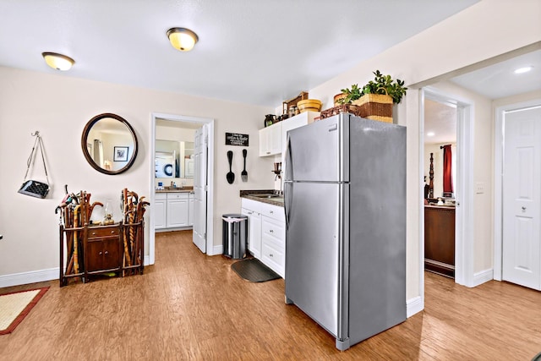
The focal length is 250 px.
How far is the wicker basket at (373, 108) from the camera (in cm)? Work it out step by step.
Opposite edges: (353, 103), (393, 103)
True size ~ 33.8 cm
Size in pixels = 393 - 353 = 40 px
Depth = focal length * true size / size in pixels = 250 * 33.8 / 40 = 211.2 cm
